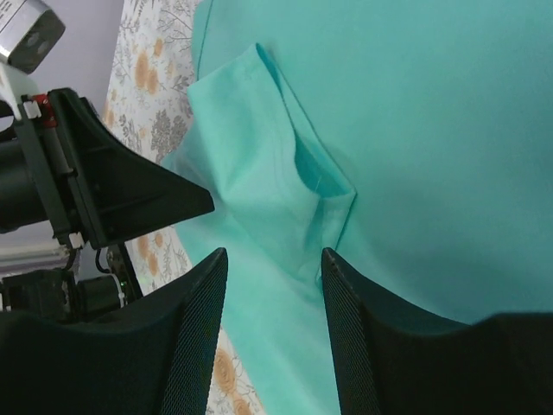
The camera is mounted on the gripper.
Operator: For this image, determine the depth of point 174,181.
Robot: 24.4 centimetres
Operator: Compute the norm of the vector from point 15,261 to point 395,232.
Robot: 78.0 centimetres
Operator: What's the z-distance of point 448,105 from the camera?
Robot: 15.0 centimetres
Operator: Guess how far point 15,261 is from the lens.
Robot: 67.8 centimetres
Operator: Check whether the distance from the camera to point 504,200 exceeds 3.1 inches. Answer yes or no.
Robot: yes
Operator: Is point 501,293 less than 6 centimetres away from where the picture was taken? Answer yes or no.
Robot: no
